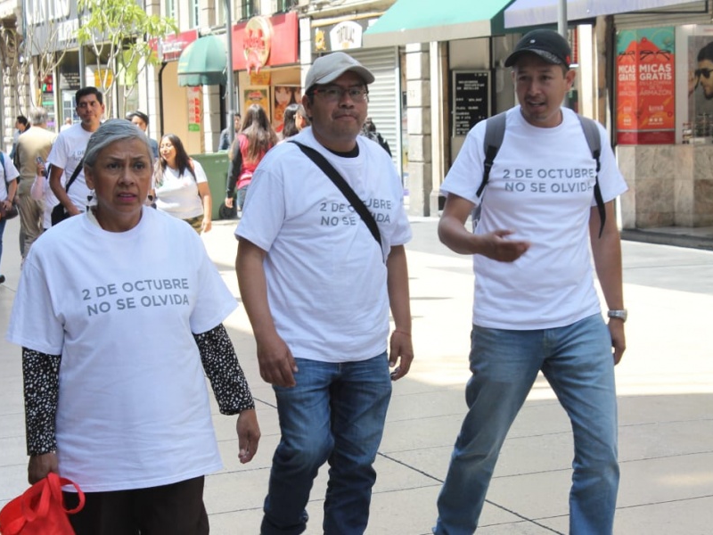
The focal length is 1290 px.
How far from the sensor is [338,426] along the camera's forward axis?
4.29m

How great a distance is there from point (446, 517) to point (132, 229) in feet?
5.27

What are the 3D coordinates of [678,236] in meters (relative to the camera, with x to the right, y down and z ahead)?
(4.00, -0.38, 16.03)

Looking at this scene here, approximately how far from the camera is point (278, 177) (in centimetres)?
422

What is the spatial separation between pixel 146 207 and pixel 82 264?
0.29m

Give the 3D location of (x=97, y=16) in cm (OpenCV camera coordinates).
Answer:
(-629, -610, 3146)

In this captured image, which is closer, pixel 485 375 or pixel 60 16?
pixel 485 375

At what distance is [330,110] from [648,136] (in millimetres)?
13445

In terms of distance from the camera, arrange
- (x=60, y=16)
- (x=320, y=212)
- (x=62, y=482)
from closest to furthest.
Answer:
(x=62, y=482)
(x=320, y=212)
(x=60, y=16)

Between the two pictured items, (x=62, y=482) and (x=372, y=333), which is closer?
(x=62, y=482)

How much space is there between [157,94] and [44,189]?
85.0 ft

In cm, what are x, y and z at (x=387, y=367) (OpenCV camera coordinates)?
(10, 34, 435)

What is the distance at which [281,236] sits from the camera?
4235 millimetres

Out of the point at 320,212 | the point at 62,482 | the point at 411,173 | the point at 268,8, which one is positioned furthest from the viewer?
the point at 268,8

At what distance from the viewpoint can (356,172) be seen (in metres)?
4.29

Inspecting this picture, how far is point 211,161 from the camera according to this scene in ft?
72.6

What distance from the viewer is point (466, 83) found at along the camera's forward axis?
21477 mm

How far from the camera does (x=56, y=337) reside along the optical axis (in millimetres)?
3431

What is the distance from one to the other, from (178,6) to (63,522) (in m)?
33.0

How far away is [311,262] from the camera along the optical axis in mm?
4200

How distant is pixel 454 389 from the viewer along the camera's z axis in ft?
25.6

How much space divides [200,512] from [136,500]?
0.19 meters

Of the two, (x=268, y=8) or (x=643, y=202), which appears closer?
(x=643, y=202)
